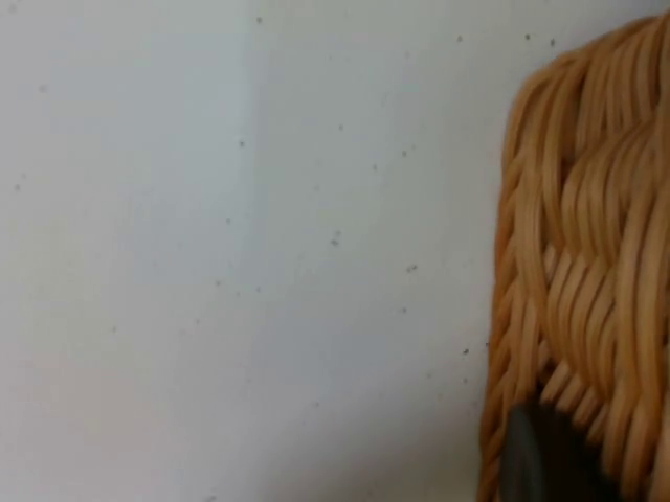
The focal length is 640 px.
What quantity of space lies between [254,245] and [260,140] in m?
0.02

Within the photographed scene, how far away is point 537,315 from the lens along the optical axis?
12.2cm

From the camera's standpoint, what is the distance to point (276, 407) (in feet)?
0.42

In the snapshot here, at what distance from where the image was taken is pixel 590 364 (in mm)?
108

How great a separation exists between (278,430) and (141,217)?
51 millimetres

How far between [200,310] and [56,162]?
3.4cm

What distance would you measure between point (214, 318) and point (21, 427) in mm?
36

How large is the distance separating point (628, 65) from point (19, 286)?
0.358 ft

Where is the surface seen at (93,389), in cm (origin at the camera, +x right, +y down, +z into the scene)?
(-4.3, 2.2, 11.3)

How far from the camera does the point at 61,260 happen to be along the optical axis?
4.16 inches

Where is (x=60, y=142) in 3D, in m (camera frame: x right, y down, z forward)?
(-0.044, -0.019, 0.101)

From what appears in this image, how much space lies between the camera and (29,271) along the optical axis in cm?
10.4

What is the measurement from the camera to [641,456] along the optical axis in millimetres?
99

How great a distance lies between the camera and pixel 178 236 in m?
0.11

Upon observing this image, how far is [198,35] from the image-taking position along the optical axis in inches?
4.06

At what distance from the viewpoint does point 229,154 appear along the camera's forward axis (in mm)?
112

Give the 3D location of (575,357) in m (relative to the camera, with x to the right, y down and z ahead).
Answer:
(0.041, 0.016, 0.112)

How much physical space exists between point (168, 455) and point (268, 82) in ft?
0.23
